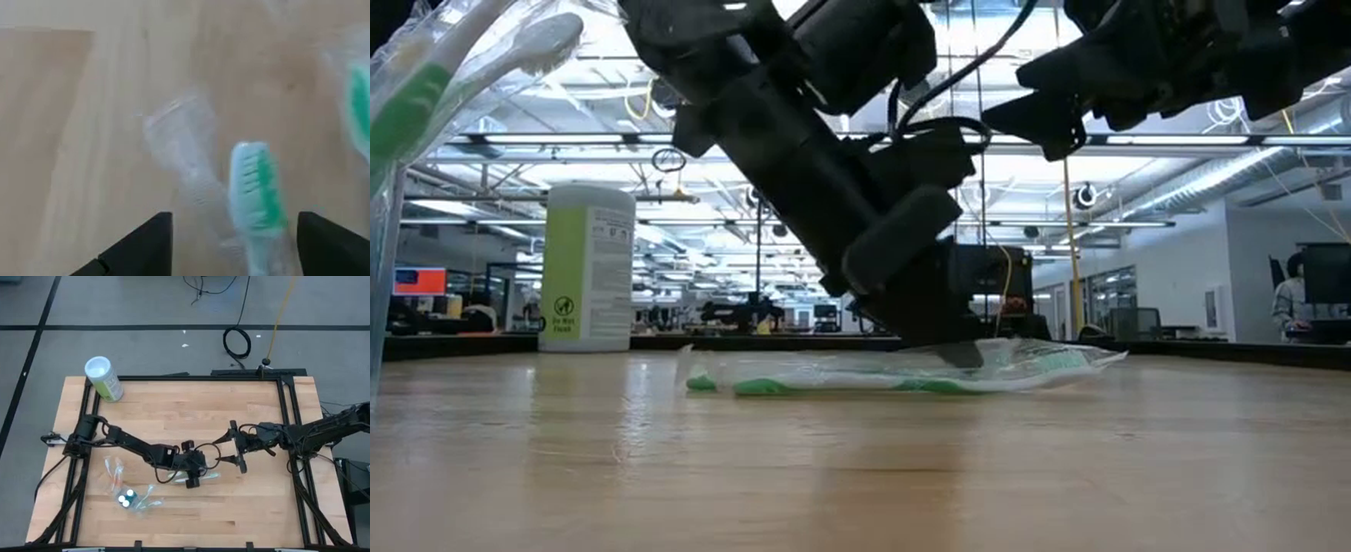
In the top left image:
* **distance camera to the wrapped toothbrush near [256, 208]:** 120 millimetres.
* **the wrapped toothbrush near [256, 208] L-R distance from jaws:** 8 millimetres to the right.
